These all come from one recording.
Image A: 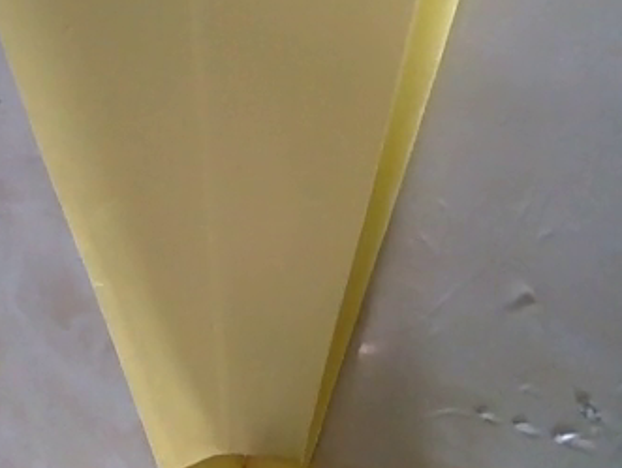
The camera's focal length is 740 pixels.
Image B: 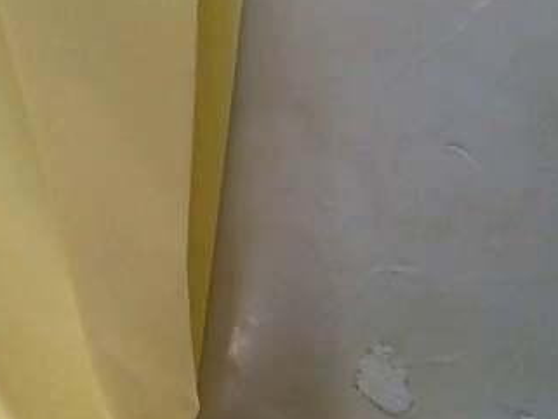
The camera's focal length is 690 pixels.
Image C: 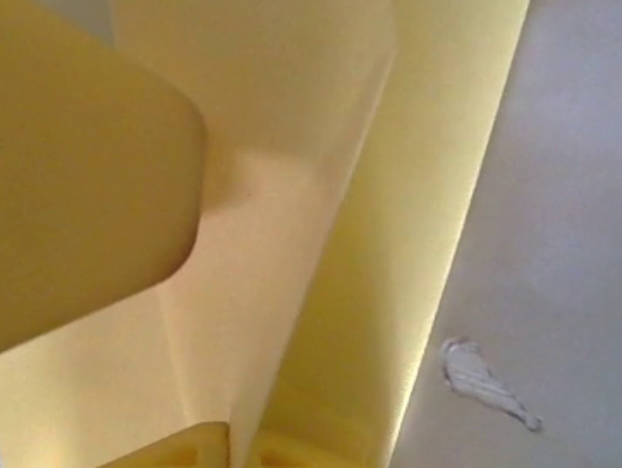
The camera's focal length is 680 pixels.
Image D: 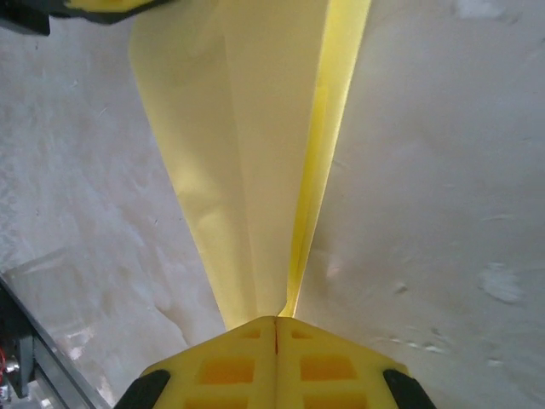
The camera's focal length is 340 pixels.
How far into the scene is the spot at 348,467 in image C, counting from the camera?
7.8 cm
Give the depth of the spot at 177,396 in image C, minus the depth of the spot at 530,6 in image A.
3.0 cm
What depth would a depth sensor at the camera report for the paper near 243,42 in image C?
9.9 cm
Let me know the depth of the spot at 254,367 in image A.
9.4 cm
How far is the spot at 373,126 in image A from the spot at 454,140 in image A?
0.9 cm
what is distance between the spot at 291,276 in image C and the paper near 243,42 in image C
3.5 cm
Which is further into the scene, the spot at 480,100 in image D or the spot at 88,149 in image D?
The spot at 88,149 in image D
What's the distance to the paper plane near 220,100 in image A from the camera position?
9.3 cm
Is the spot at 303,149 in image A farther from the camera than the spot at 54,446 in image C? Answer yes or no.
No
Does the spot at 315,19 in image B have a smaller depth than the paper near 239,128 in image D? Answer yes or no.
Yes
